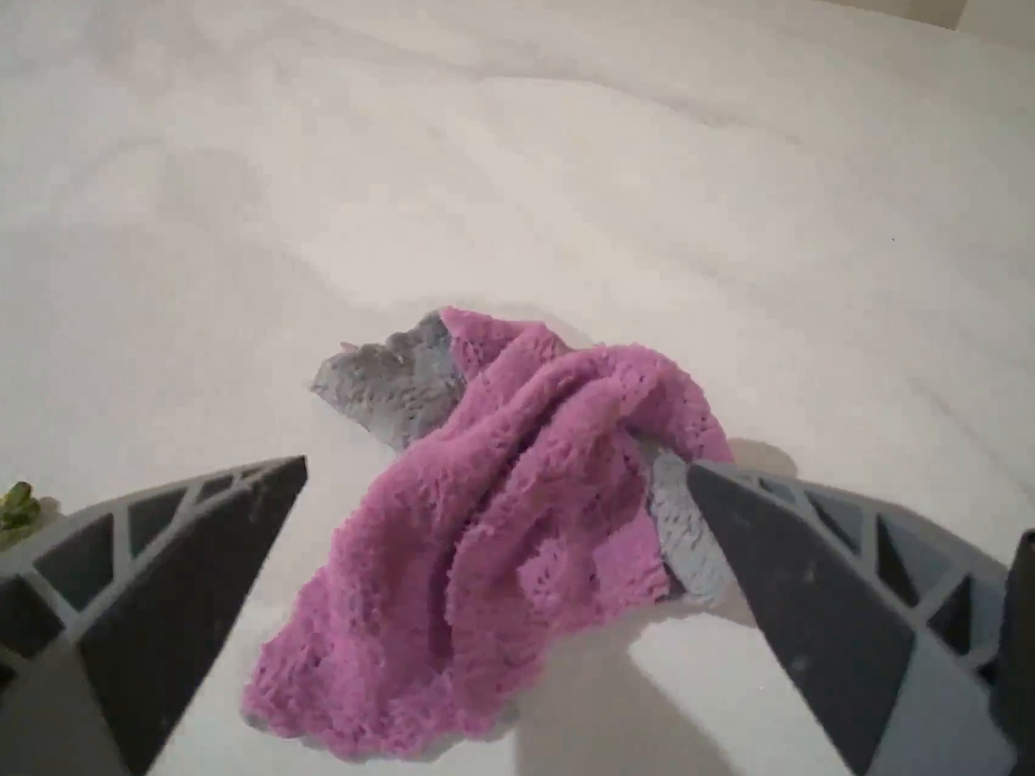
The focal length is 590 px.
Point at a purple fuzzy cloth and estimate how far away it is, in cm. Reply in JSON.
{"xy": [506, 536], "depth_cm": 13.5}
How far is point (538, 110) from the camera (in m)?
0.35
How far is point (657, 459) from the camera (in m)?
0.15
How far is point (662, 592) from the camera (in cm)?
14.1
